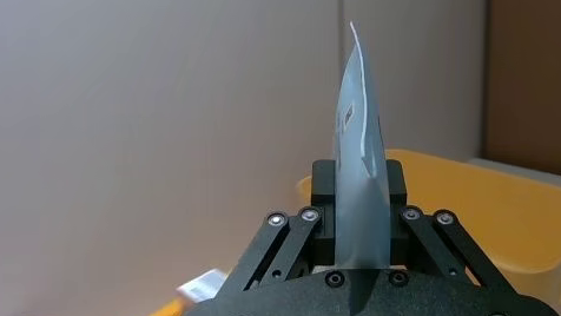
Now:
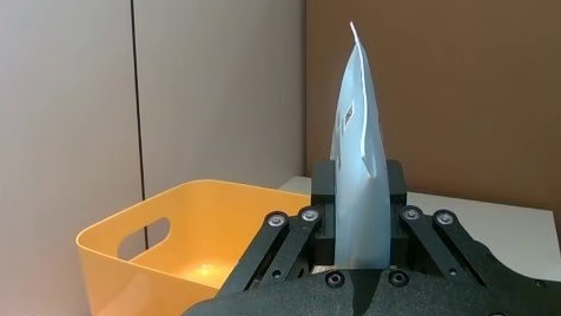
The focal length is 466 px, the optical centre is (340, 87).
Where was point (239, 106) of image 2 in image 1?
[424, 85]
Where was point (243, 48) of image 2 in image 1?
[430, 30]
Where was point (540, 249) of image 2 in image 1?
out of view
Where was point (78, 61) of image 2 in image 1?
[299, 39]
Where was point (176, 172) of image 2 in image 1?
hidden
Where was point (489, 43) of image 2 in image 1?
out of view
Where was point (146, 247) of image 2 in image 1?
hidden
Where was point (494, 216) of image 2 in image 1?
out of view
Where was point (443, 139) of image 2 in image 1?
out of view
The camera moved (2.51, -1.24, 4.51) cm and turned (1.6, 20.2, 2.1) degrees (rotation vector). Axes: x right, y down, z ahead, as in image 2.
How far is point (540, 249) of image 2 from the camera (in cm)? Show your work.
Same point in image 1: out of view, so can't triangulate
Depth ~ 69.2 cm
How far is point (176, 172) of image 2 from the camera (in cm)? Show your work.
Same point in image 1: hidden, so can't triangulate
Depth ~ 63.3 cm
